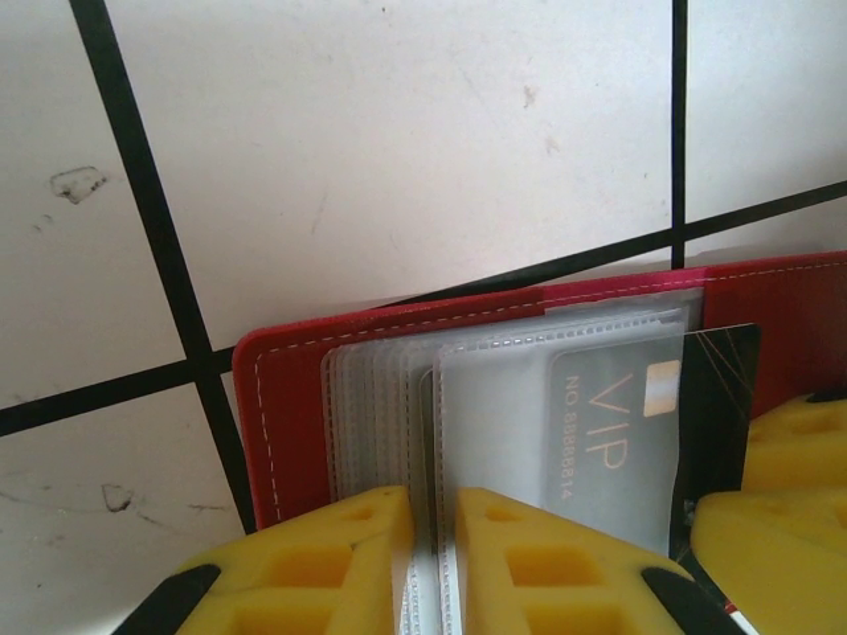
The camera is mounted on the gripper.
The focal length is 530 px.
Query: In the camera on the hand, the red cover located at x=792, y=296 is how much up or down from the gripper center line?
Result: up by 0.8 in
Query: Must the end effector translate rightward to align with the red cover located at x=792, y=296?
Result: yes
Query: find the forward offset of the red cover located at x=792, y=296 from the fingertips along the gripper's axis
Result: 1.9 in
